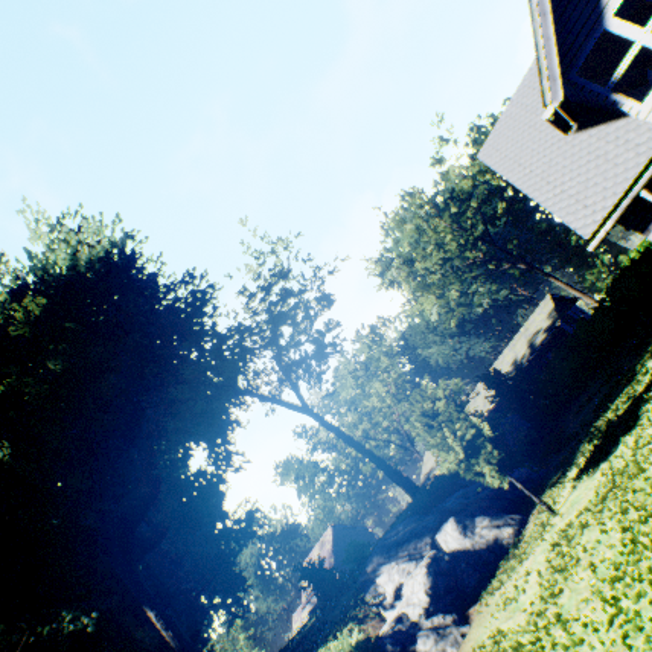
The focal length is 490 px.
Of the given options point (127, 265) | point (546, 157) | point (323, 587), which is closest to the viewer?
point (546, 157)

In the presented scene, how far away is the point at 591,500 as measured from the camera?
449 inches

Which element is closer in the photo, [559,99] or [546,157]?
[559,99]

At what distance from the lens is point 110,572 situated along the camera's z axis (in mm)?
26241

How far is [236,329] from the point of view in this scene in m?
32.3

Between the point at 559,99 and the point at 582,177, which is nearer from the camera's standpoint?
the point at 559,99

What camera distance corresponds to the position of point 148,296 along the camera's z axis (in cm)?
2945

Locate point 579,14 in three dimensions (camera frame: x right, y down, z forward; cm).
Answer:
(459, -563, 943)

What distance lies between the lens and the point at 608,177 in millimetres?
9624

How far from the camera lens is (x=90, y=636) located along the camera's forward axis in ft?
91.6

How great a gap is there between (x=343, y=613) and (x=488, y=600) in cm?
579

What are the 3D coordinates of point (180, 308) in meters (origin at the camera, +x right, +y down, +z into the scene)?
(-8.53, -0.92, 28.13)

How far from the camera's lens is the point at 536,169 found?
39.6ft

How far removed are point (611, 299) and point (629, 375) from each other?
39.3 ft

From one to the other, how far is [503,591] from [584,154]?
1023 centimetres

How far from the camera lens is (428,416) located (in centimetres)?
1459

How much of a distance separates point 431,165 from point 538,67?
3984cm

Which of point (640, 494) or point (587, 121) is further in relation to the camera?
point (587, 121)

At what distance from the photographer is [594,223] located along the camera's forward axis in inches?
374

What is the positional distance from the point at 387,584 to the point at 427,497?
607cm

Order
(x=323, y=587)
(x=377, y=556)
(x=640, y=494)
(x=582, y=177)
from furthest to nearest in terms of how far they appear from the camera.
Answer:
(x=323, y=587)
(x=377, y=556)
(x=582, y=177)
(x=640, y=494)

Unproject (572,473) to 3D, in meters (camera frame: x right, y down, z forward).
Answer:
(7.66, 4.66, 15.27)

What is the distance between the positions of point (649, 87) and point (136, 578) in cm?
2831
